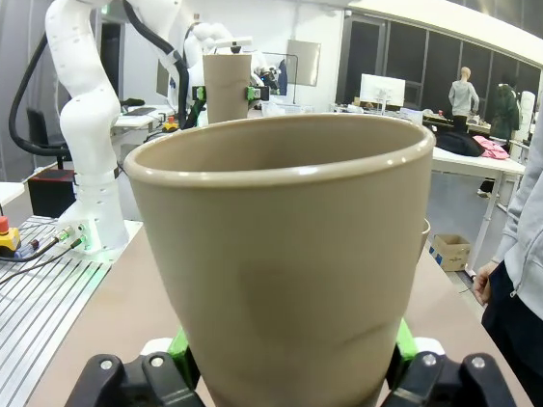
The direct distance between point (359, 78) and the cup located at (284, 256) works out to 6.8 metres.
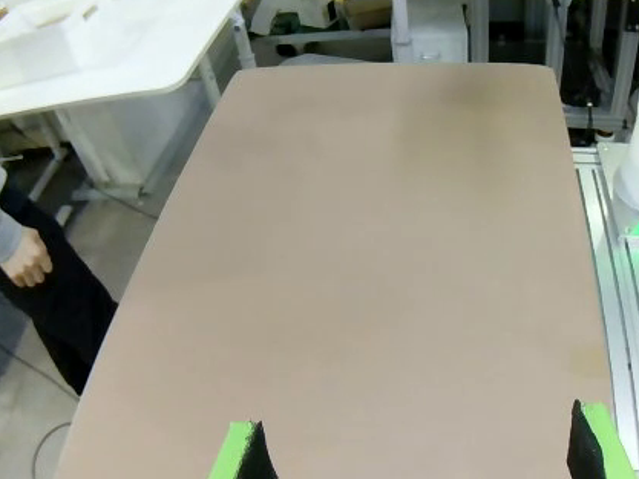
The direct distance between the white table located at (157, 48) and point (54, 61) works out to 0.3 metres.
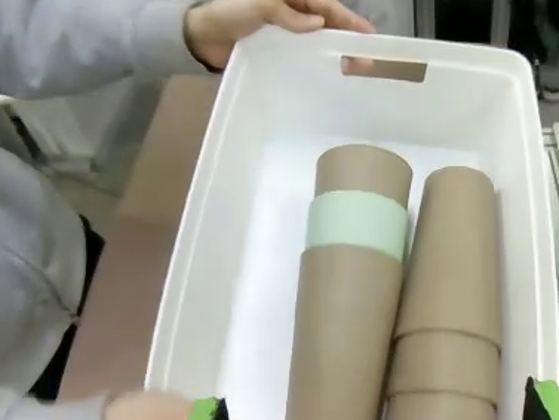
The direct distance between point (15, 212) and the mint-green cup located at (358, 227) works out to 0.4 metres.
